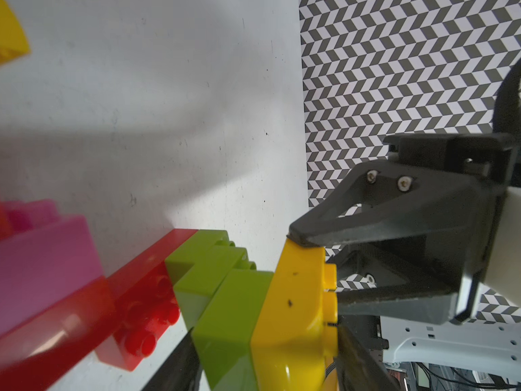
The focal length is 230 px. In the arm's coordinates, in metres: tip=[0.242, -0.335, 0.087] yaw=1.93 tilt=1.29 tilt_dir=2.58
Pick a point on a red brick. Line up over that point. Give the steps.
Red brick: pixel (145, 300)
Spot straight below the gripper: (171, 319)
Offset right in the picture ≈ -0.012 m
Offset up in the picture ≈ 0.011 m
Picture right, in the arm's axes = (cos(yaw), sin(yaw)) = (cos(1.93), sin(1.93)) = (-0.352, 0.936)
Picture up, in the arm's axes = (-sin(yaw), cos(yaw)) = (-0.936, -0.352)
Move = offset right × picture right + offset up × picture up = -0.012 × (-0.352, 0.936) + 0.011 × (-0.936, -0.352) = (-0.006, -0.015) m
New position = tip + move = (0.242, -0.335) + (-0.006, -0.015) = (0.236, -0.350) m
Distance to move = √((-0.006)² + (-0.015)²) = 0.016 m
Lined up to begin with (within 0.02 m)? 0.016 < 0.02, so yes
